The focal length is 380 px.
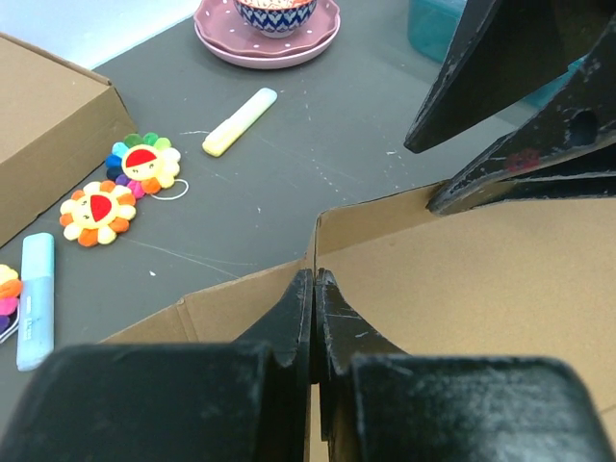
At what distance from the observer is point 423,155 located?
1.362 ft

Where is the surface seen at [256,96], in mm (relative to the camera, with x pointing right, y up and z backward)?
(-67, 160, -445)

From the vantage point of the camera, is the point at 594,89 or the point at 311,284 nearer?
the point at 594,89

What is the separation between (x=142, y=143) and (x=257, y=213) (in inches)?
5.58

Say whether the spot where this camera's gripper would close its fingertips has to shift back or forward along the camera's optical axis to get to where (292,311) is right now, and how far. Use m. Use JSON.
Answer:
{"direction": "back", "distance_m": 0.049}

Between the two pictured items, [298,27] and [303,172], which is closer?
[303,172]

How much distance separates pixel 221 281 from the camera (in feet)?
1.069

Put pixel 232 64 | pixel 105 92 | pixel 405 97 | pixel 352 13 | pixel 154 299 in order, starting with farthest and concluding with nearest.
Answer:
pixel 352 13 > pixel 232 64 > pixel 405 97 > pixel 105 92 > pixel 154 299

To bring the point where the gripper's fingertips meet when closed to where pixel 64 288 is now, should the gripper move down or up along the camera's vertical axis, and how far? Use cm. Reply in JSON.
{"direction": "down", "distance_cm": 2.9}

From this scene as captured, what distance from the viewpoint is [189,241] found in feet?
1.142

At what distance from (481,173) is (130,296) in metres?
0.295

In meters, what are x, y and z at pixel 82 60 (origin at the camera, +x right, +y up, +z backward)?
(-0.313, 0.233, -0.504)

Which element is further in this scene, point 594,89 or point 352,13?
point 352,13

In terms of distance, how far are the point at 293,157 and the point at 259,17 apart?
0.188 m

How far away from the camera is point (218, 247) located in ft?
1.131

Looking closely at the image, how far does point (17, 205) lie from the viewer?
0.338 meters

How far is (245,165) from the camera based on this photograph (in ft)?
1.318

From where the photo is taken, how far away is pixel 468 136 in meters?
0.434

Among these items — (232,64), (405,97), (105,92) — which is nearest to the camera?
(105,92)

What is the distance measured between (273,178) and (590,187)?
0.300m

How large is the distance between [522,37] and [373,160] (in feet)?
0.967

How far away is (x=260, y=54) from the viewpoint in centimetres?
46.1

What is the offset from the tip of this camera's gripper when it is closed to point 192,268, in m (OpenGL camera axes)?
(-0.107, -0.013, -0.183)

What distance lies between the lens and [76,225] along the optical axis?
336 mm

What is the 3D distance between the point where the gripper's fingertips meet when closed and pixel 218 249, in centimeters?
21.3

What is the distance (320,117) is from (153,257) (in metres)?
0.245

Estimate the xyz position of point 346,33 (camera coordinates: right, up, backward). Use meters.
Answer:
(0.049, 0.293, -0.551)
